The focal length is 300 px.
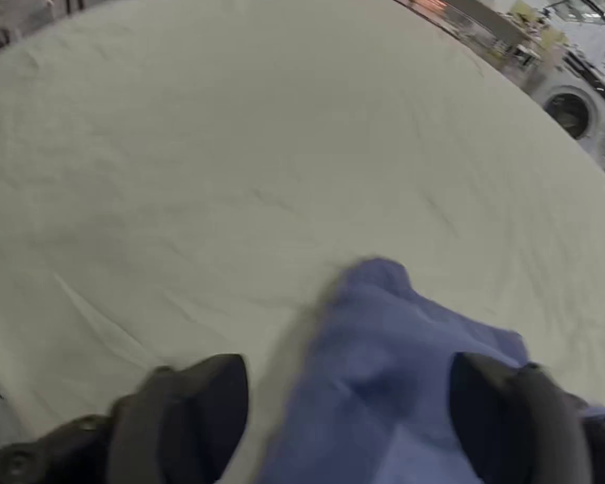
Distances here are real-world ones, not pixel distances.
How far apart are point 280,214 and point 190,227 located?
0.202 ft

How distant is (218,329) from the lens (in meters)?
0.16

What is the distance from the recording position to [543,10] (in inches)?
149.97

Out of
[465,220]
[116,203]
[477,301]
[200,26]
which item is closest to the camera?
[116,203]

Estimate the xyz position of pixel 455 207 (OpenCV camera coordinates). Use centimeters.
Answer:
(14.8, -3.3, 26.3)

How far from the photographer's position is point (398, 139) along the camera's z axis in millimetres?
293

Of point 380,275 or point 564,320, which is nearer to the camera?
point 380,275

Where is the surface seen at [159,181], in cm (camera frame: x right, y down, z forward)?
(-10.0, -4.0, 19.2)

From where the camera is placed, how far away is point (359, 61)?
372 mm

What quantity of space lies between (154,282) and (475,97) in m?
0.60

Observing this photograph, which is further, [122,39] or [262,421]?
[122,39]

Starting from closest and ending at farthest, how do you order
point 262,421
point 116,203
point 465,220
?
point 262,421 < point 116,203 < point 465,220

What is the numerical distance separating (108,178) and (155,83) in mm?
116

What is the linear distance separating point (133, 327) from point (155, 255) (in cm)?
4.5

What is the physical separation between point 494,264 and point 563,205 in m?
0.28

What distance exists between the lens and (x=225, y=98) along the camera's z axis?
0.25 metres

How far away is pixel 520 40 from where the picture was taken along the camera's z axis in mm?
1194

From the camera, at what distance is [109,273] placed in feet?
0.51

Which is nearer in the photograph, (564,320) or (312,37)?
(564,320)

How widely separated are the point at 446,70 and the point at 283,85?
0.42 m

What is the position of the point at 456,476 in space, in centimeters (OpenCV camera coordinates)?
(8.7, 15.0, 13.2)

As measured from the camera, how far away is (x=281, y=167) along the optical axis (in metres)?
0.23

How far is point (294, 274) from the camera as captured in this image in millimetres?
187
